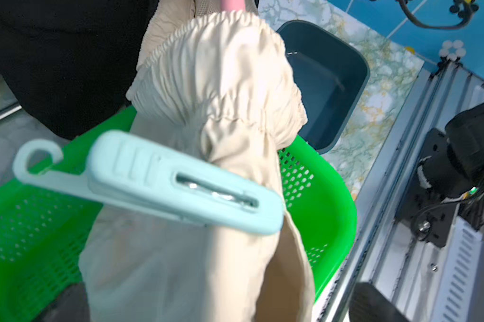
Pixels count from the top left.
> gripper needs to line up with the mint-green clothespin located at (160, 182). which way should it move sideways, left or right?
left
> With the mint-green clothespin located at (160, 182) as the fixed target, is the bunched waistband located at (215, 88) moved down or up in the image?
down
